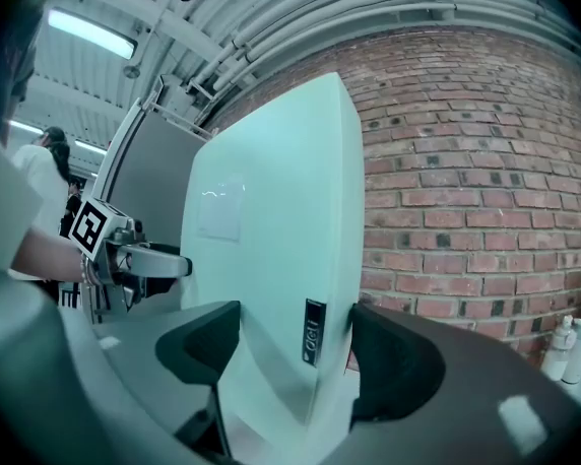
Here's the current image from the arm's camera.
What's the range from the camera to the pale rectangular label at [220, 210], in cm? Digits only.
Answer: 10.9
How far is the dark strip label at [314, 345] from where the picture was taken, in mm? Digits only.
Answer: 63
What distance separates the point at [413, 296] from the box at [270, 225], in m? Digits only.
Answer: 0.434
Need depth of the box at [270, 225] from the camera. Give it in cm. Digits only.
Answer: 8.3
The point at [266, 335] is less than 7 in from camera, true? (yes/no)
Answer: Yes.
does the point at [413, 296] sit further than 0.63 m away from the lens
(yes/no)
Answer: No.
